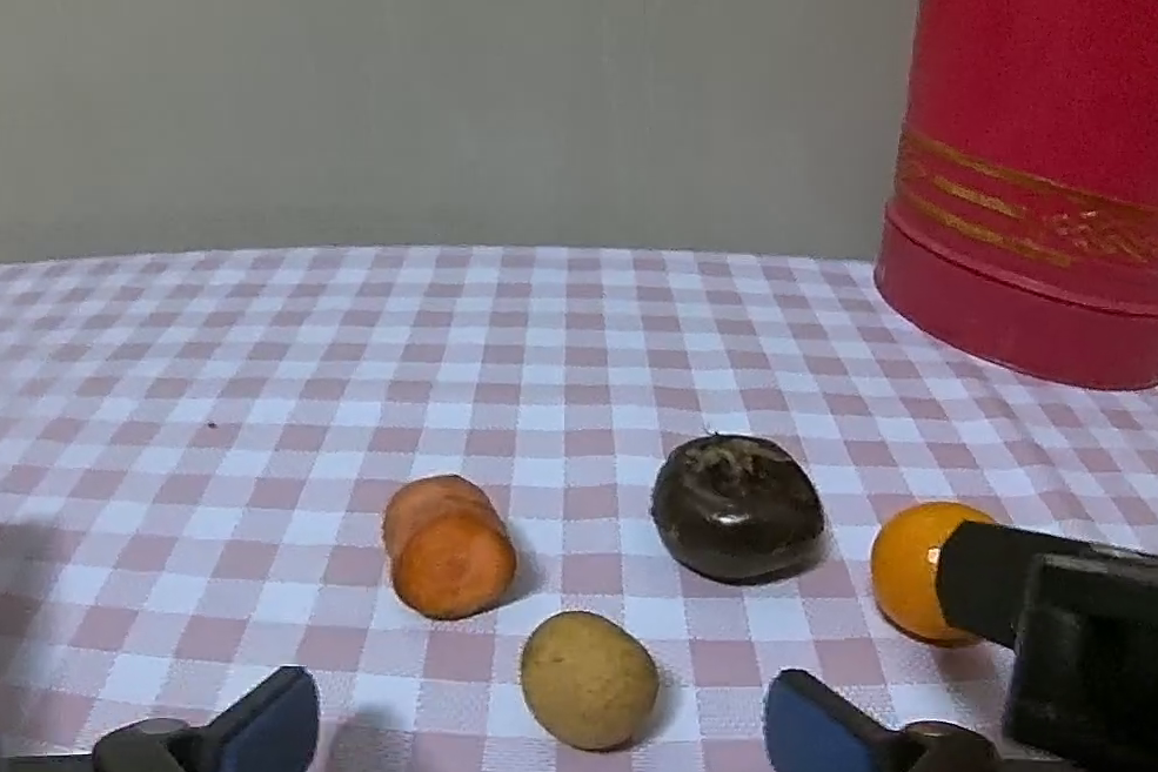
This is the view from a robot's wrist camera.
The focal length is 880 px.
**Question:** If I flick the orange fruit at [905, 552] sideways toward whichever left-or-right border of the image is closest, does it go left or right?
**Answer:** Right.

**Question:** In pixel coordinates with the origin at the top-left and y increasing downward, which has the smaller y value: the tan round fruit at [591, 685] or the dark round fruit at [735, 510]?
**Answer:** The dark round fruit.

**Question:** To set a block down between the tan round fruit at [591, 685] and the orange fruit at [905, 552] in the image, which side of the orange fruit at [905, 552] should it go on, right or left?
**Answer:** Left.

